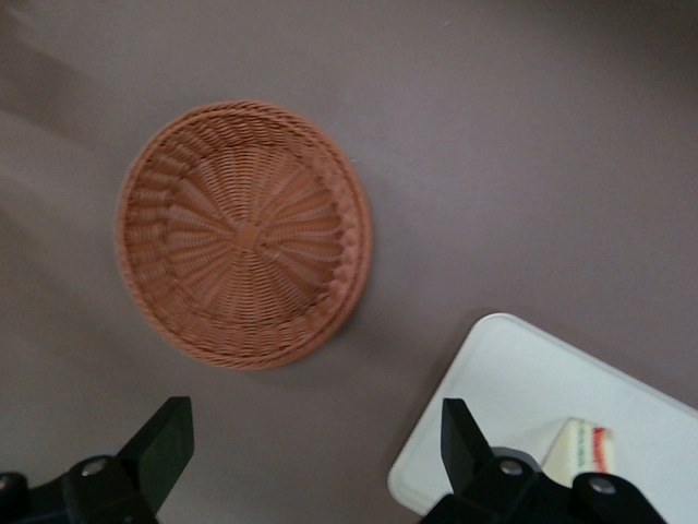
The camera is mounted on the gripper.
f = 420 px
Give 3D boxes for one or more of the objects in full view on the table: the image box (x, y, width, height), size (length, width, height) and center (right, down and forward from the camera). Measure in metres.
1. brown wicker basket: [117, 100, 255, 269]; [0.282, 0.281, 0.059]; [-0.117, -0.028, 0.488] m

